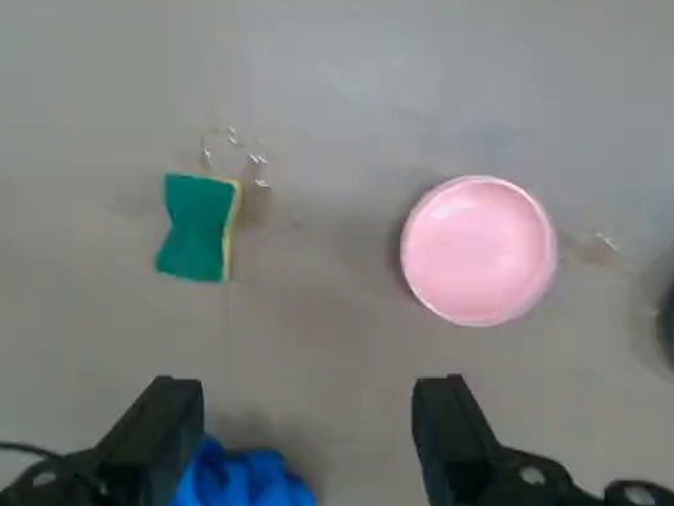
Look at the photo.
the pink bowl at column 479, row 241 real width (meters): 0.139
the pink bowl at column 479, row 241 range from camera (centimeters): 48.7
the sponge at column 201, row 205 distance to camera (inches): 18.4
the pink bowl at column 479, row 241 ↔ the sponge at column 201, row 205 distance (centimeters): 27.1
